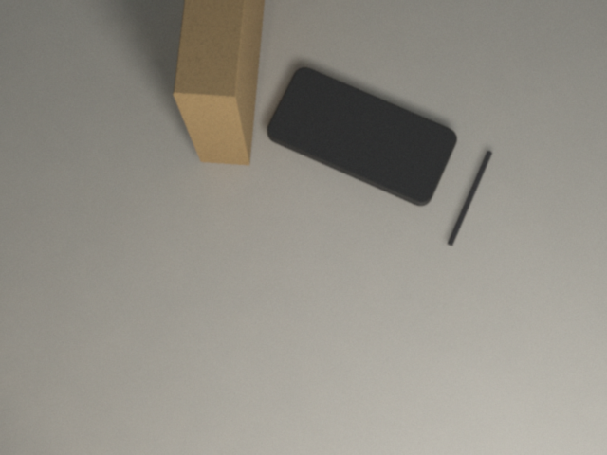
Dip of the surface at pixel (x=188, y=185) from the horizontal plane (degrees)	0
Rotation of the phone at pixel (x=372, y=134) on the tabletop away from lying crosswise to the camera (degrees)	25
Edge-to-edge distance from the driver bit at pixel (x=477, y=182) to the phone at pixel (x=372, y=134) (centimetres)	2.5
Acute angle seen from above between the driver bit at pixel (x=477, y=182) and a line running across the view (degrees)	65
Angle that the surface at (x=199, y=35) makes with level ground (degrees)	0
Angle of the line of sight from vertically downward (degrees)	13
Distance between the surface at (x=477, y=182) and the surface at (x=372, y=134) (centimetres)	9.2
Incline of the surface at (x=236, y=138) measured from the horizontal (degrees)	90
